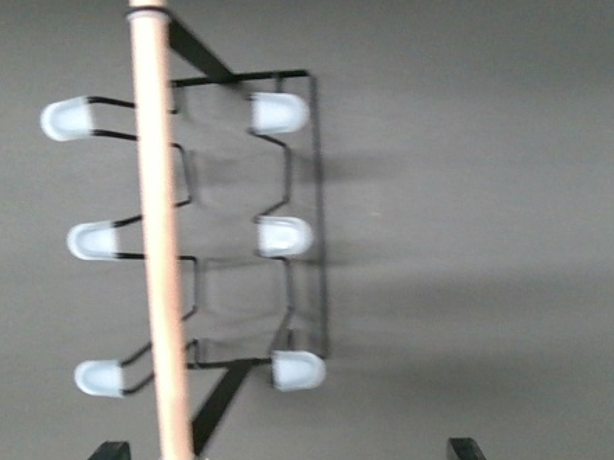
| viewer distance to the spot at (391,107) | 42.1 centimeters |
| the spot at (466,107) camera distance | 41.7 centimeters |
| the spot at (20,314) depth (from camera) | 45.2 centimeters |
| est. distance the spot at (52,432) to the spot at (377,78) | 40.1 centimeters |
